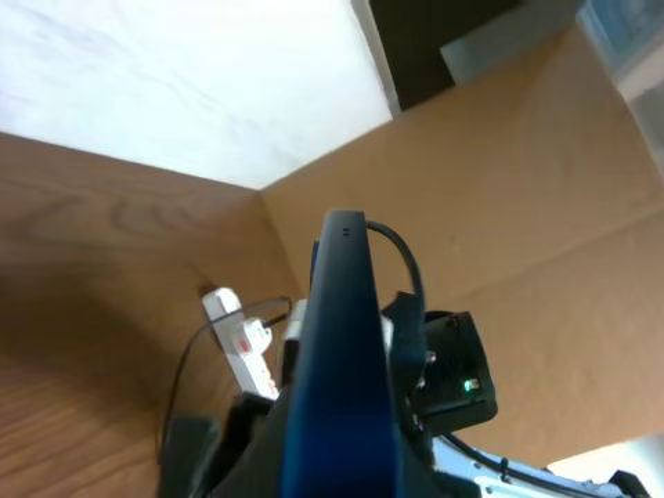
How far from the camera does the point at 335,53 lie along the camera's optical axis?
0.588 m

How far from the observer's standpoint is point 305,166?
1.052 m

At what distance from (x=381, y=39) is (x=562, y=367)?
2.353ft

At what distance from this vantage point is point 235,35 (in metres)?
0.453

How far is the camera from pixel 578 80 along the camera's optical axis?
87.6 cm

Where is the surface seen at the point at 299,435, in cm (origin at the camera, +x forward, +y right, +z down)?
(6.6, -0.5, 2.7)

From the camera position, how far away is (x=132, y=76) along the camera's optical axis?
44.5 centimetres

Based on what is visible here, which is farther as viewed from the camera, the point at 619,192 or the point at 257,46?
the point at 619,192

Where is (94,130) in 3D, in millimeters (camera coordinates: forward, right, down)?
(511, -270, -135)

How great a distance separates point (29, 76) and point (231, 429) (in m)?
0.358

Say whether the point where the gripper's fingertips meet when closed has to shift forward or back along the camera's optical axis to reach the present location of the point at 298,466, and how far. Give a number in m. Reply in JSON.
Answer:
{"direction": "back", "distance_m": 0.034}

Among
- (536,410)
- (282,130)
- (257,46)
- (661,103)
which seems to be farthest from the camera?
(661,103)

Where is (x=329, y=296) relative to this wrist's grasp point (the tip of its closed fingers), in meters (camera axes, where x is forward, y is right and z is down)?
(0.001, 0.000, -0.024)

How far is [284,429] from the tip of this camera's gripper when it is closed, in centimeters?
2.6

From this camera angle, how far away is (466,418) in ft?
0.902

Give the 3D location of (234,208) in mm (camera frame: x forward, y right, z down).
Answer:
(904, -195, -82)

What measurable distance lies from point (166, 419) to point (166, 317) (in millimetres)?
126

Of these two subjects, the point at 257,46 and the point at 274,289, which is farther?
the point at 274,289

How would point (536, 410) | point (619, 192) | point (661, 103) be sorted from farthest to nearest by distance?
point (661, 103) > point (536, 410) > point (619, 192)

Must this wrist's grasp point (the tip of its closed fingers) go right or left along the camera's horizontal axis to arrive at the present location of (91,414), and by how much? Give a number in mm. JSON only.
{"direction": "left", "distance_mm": 212}

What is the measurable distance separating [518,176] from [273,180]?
0.541 meters

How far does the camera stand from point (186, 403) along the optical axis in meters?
0.516

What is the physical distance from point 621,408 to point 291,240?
2.539 ft

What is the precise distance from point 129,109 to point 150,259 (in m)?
0.183

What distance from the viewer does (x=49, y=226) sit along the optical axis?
1.452ft

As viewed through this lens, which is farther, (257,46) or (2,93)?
(257,46)

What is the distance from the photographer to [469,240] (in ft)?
3.115
